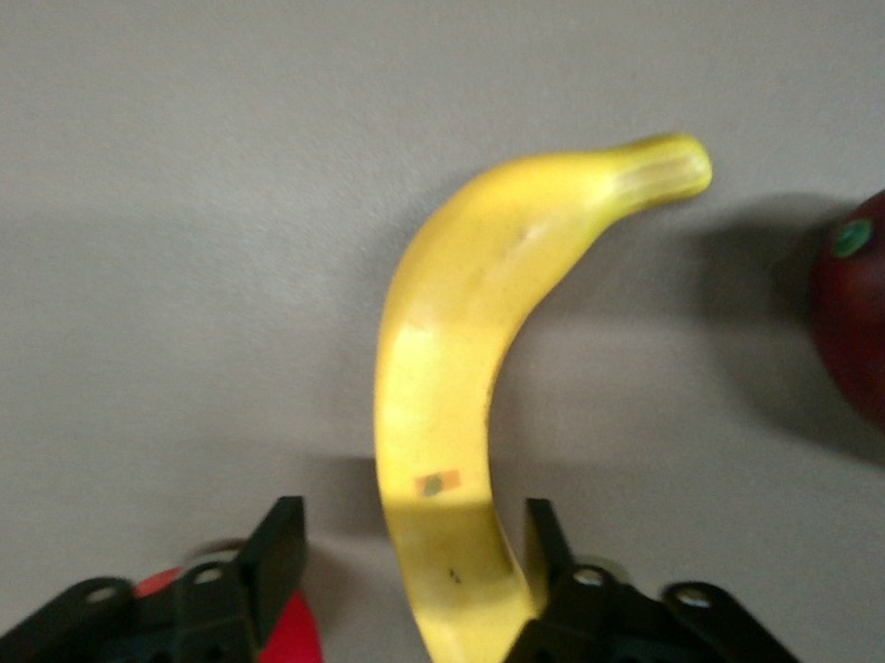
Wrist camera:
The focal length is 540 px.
[request] For a grab at the centre of this view, which way would the grab be too far relative to the red apple, left or right?
[reply] left
[request] Starting above the red apple, does the gripper need to move left in the image to reach the banana?
[reply] yes
